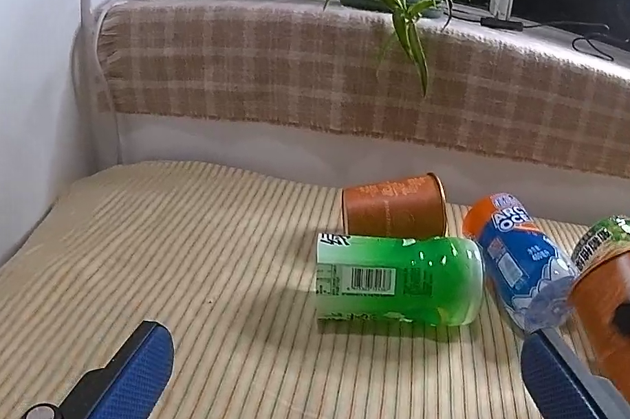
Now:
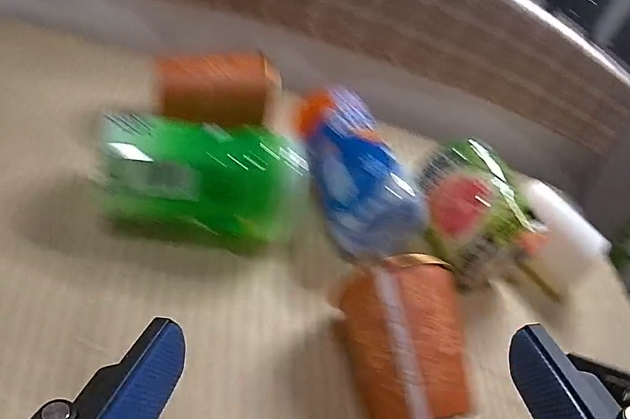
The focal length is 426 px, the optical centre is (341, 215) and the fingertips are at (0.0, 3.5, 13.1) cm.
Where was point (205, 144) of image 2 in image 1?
[400, 251]
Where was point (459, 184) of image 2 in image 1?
[609, 257]
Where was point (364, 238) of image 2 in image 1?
[537, 316]
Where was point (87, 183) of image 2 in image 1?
[295, 291]
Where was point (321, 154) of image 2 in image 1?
[490, 249]
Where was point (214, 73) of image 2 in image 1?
[394, 196]
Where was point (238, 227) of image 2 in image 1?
[435, 317]
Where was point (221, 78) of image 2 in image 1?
[401, 199]
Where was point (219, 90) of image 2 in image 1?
[400, 208]
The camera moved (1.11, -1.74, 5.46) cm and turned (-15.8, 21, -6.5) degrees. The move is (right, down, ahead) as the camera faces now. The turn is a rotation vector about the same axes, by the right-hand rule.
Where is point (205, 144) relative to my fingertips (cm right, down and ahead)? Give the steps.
Same point in image 1: (400, 251)
Lens distortion: too large to triangulate
Estimated depth ≈ 22.6 cm
Right of the camera ≈ -7.5 cm
Down from the camera ≈ -4.0 cm
Offset = (right, down, depth) - fingertips = (-7.5, -4.0, 22.6) - (0.0, 3.5, 13.1) = (-7.5, -7.5, 9.5) cm
Would the fingertips close on that exact spot? no
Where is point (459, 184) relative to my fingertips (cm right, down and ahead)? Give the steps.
Same point in image 1: (609, 257)
Lens distortion: too large to triangulate
Estimated depth ≈ 31.2 cm
Right of the camera ≈ 9.0 cm
Down from the camera ≈ -2.4 cm
Offset = (right, down, depth) - fingertips = (9.0, -2.4, 31.2) - (0.0, 3.5, 13.1) = (9.0, -5.9, 18.1) cm
Would the fingertips close on that exact spot? no
